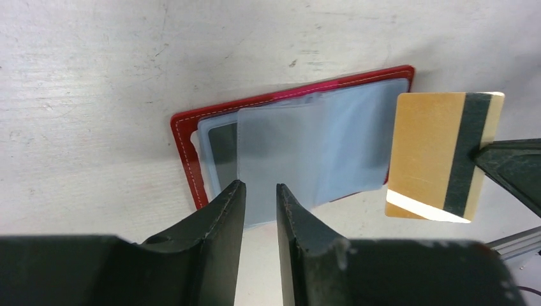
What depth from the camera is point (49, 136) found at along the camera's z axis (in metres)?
0.131

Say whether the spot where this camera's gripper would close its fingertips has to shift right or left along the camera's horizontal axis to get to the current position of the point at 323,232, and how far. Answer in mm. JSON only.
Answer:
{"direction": "right", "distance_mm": 21}

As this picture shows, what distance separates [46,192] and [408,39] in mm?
229

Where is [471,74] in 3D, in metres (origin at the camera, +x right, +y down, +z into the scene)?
(0.157, -0.064, 0.212)

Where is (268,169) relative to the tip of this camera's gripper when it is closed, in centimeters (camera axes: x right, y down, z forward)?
(0.5, -0.8, 3.0)

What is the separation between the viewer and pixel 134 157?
15.3cm

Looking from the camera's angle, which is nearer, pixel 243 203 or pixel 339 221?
pixel 243 203

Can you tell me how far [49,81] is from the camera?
0.119 meters

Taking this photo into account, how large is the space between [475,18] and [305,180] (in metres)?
0.157

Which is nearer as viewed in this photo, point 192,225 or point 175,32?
point 192,225

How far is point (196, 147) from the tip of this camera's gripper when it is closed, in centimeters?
4.3

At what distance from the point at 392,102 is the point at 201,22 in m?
0.134

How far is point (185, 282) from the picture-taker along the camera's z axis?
0.167ft

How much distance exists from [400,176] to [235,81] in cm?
12.1

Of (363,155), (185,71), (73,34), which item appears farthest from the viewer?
(363,155)

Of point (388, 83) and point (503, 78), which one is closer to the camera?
point (388, 83)

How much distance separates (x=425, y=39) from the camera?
0.177 meters

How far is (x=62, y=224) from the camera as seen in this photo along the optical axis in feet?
0.527

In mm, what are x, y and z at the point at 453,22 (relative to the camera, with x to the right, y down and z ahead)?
(120, -87, 177)

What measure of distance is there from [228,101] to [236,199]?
63 mm

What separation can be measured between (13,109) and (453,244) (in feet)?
0.537

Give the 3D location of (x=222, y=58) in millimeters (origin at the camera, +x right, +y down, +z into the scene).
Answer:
(-24, -50, 139)

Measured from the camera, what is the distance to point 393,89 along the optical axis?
0.603ft

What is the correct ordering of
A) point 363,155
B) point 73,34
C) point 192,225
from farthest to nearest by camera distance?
1. point 363,155
2. point 73,34
3. point 192,225

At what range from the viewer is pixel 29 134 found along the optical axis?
0.128 meters

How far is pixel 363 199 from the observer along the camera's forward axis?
0.255 metres

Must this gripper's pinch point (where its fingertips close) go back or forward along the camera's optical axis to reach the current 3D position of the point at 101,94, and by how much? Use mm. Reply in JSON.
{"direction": "back", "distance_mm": 20}
